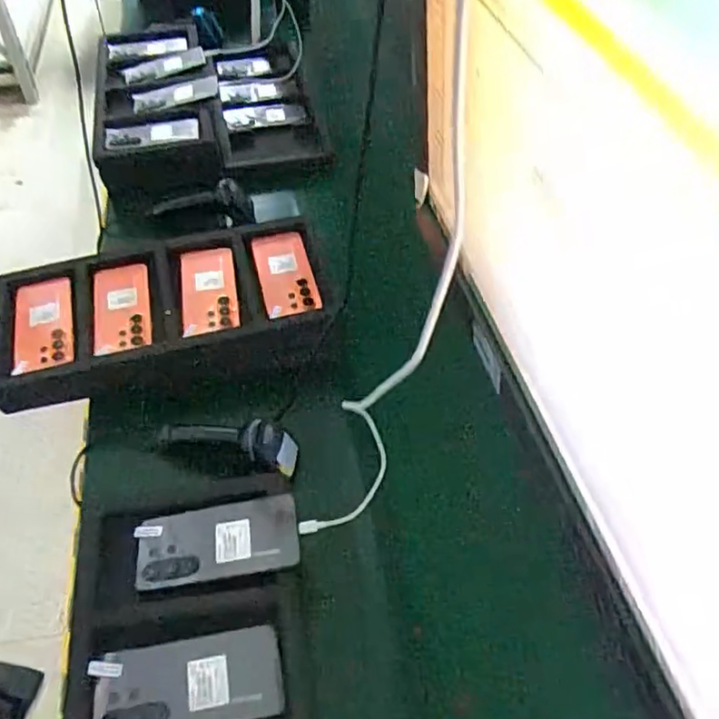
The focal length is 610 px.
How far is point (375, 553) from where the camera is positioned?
609 millimetres

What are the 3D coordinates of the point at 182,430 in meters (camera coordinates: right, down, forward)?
(-0.225, 0.090, 0.763)

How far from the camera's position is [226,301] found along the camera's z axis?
33.09 inches

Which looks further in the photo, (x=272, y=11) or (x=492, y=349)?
(x=272, y=11)

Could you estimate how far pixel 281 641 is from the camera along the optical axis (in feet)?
1.915

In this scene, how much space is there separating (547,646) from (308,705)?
0.215 metres

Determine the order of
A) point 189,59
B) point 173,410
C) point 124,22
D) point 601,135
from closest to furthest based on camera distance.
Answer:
point 601,135 → point 173,410 → point 189,59 → point 124,22

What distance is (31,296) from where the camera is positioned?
32.40 inches

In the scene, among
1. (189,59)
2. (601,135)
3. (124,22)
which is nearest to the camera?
(601,135)

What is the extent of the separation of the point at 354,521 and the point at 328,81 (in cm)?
95.8

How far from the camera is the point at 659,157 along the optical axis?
351 millimetres

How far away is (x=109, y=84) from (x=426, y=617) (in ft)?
3.749

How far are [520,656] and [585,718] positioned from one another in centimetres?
6.1

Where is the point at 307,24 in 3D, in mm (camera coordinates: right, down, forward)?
(-104, -655, 1171)

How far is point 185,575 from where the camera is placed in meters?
0.612

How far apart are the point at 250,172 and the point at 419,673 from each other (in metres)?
0.881

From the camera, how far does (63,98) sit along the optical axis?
235.9 centimetres

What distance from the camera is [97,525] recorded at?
0.639 m

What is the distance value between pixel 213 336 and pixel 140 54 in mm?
847

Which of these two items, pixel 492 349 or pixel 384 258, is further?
pixel 384 258

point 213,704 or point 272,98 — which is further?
point 272,98

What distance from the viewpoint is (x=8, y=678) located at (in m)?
0.443

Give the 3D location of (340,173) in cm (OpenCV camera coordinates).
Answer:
(-3.5, -32.4, 105.6)
